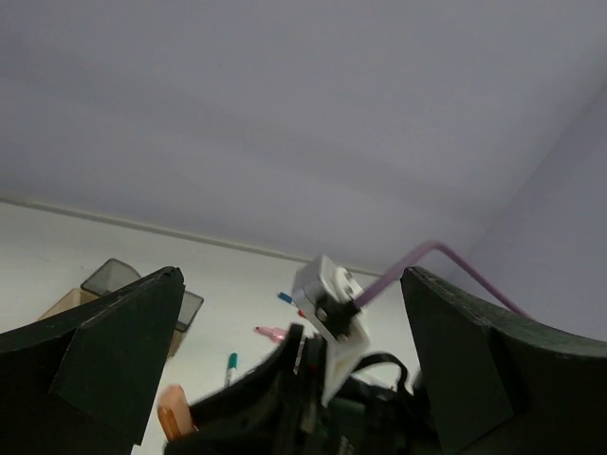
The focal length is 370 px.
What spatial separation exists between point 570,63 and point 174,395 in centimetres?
100.8

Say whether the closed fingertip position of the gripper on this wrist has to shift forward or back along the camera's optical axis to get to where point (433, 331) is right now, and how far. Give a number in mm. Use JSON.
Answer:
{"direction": "back", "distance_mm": 33}

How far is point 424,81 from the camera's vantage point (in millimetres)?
762

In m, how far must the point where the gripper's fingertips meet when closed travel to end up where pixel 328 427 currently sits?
0.118

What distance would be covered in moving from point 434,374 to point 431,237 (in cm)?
97.4

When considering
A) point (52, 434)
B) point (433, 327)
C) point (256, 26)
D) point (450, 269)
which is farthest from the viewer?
point (450, 269)

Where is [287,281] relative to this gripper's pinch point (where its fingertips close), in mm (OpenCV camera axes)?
(-35, 91, 680)

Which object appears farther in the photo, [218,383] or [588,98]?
[588,98]

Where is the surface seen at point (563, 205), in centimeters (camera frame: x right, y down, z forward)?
(62.5, -6.7, 89.1)

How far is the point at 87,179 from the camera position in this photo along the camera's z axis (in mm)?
717

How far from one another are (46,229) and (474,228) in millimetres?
1026

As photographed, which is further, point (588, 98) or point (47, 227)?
point (588, 98)

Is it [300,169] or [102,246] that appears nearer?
[102,246]

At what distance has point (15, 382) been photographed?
66mm

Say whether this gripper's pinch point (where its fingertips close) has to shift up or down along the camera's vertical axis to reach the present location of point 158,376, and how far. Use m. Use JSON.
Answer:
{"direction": "down", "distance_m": 0.034}

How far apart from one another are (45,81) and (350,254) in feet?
2.440

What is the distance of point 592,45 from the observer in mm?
805

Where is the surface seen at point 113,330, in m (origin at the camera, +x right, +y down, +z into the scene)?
(-0.051, 0.026, 0.098)

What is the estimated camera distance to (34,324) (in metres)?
0.089

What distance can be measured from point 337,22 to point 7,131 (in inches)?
23.88

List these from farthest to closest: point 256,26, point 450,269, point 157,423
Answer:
point 450,269
point 256,26
point 157,423

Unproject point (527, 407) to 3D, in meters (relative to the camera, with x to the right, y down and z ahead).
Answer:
(0.041, 0.032, 0.067)

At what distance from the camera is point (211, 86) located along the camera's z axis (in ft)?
2.204

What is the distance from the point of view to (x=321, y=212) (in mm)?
897

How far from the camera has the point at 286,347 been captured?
25.5cm

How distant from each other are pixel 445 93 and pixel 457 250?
1.613ft

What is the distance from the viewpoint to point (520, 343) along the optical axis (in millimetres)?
70
